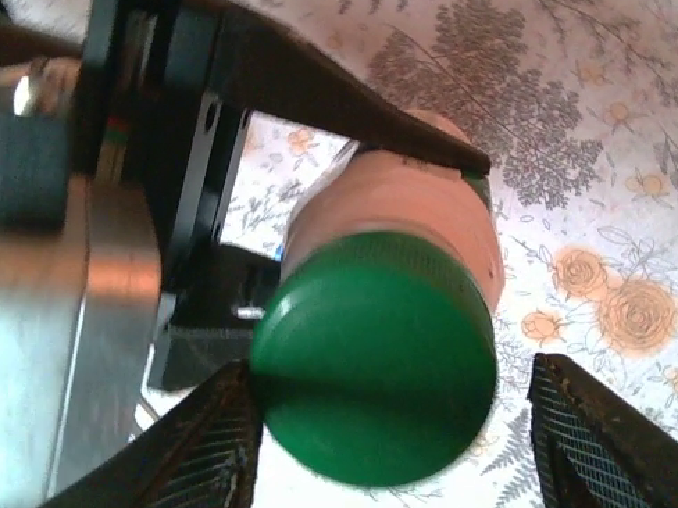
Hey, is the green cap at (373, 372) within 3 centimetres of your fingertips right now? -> yes
